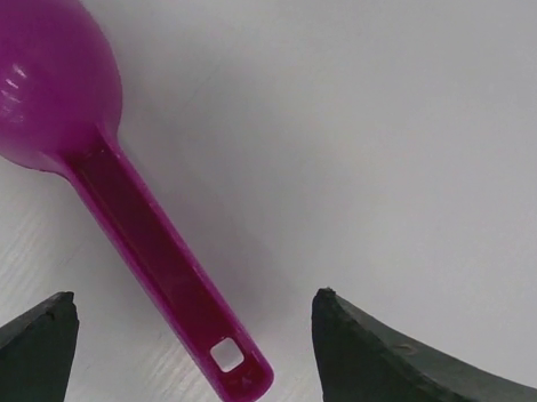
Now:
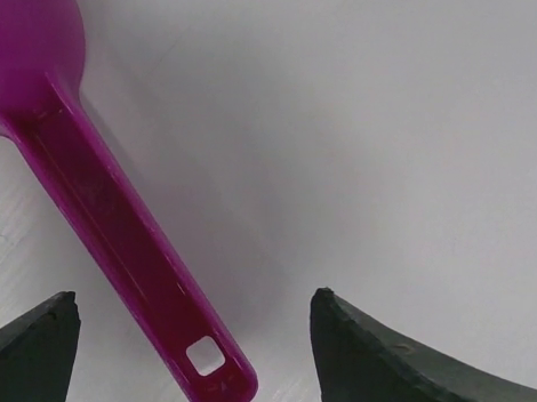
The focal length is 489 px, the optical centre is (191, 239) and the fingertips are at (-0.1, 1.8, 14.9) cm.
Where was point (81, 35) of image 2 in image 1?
[119, 90]
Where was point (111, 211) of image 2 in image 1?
[146, 231]
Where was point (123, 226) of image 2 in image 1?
[156, 243]
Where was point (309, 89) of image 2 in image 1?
[302, 123]
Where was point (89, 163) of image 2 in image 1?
[129, 192]
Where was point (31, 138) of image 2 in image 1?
[79, 175]
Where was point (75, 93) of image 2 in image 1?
[116, 136]
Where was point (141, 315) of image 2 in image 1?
[174, 320]
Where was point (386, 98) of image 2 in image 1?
[365, 127]
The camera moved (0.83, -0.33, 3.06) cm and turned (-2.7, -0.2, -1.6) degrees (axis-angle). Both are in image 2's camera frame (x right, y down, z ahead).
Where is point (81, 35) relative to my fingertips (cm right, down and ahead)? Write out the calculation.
Match in image 1: (119, 90)
Lens distortion: small
Corrected for the turn = (119, 90) rotated by (2.7, 0.2, 1.6) degrees = (124, 63)
Parallax in x = 124 − 81 = 43 px
Pixels from centre = 124 − 191 = -67 px
Depth = (focal length × move right − pixels from centre × move ahead) ÷ parallax = (489 × 0.83 − (-67) × 3.06) ÷ 43 = (405.87 − (-205.02)) ÷ 43 = 610.89 ÷ 43 = 14.2 cm
Right of the camera = (x − centre x) × depth ÷ focal length = (81 − 191) × 14.2 ÷ 489 = -3.2 cm
Down from the camera = (y − centre y) × depth ÷ focal length = (35 − 239) × 14.2 ÷ 489 = -5.9 cm
From the fingertips = (right, down, depth) − fingertips = (-3.2, -5.9, 14.2) − (-0.1, 1.8, 14.9) = (-3.1, -7.7, -0.7) cm
Is that point where the fingertips would close? no
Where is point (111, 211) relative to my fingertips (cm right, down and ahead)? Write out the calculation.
Match in image 1: (146, 231)
Lens distortion: small
Corrected for the turn = (146, 231) rotated by (2.7, 0.2, 1.6) degrees = (148, 207)
Parallax in x = 148 − 111 = 37 px
Pixels from centre = 148 − 191 = -43 px
Depth = (focal length × move right − pixels from centre × move ahead) ÷ parallax = (489 × 0.83 − (-43) × 3.06) ÷ 37 = (405.87 − (-131.58)) ÷ 37 = 537.45 ÷ 37 = 14.5 cm
Right of the camera = (x − centre x) × depth ÷ focal length = (111 − 191) × 14.5 ÷ 489 = -2.4 cm
Down from the camera = (y − centre y) × depth ÷ focal length = (211 − 239) × 14.5 ÷ 489 = -0.8 cm
From the fingertips = (right, down, depth) − fingertips = (-2.4, -0.8, 14.5) − (-0.1, 1.8, 14.9) = (-2.3, -2.6, -0.4) cm
Is that point where the fingertips would close? no
